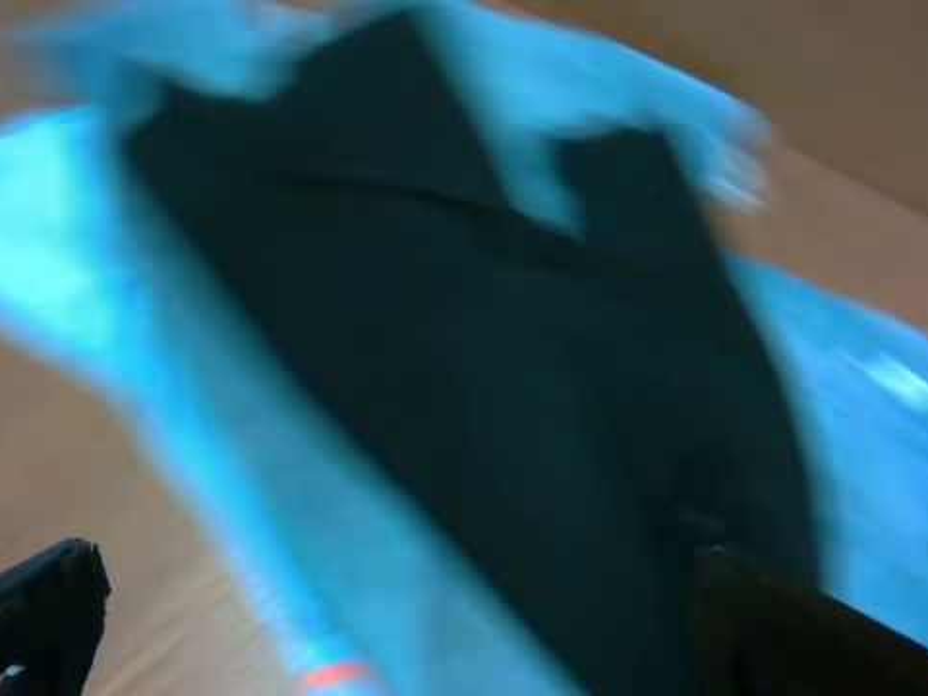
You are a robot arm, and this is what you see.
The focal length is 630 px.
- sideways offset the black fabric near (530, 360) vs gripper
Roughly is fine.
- Right by 72 mm
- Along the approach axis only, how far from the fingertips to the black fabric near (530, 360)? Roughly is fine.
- 234 mm
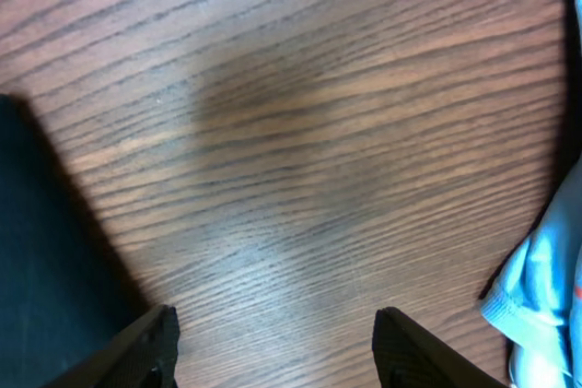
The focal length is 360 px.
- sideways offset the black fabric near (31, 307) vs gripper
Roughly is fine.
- Left by 110 mm
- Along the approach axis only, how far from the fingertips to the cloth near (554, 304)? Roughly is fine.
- 86 mm
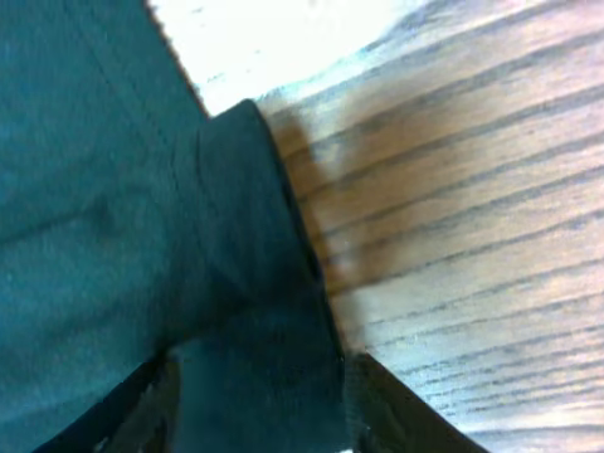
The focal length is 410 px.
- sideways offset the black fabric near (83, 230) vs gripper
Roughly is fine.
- Left by 52 mm
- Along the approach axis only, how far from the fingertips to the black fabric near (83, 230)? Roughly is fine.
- 36 mm
